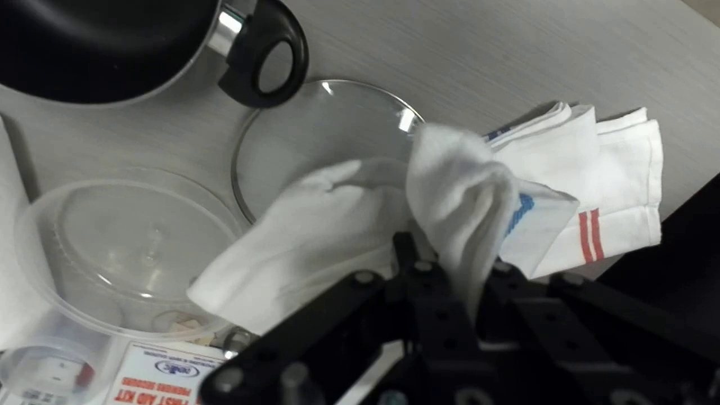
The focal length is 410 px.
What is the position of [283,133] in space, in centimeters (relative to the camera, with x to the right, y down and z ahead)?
(-8.5, -7.7, 45.3)

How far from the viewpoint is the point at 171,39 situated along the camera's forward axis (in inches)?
15.21

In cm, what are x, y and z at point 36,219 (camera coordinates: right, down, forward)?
(-35.5, 1.6, 45.2)

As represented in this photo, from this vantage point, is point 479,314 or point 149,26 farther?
point 149,26

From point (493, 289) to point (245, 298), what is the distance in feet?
0.362

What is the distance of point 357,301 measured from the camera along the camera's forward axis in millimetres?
110

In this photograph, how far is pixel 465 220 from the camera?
140 mm

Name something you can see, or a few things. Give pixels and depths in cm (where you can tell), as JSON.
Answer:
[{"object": "glass lid", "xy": [326, 129]}, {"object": "red-striped folded towel", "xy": [613, 174], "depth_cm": 49.2}, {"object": "black pot", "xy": [107, 51], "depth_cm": 38.2}]

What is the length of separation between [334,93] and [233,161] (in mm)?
139

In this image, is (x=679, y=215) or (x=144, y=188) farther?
(x=679, y=215)

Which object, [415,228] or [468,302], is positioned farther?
[415,228]

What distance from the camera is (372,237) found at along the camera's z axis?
0.579 ft

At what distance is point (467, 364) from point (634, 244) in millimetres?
554

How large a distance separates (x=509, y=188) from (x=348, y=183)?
7.3cm

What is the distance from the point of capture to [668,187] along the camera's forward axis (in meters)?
0.525

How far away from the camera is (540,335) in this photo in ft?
0.303

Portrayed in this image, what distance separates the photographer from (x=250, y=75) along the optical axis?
1.107 feet

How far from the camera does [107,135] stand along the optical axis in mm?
447
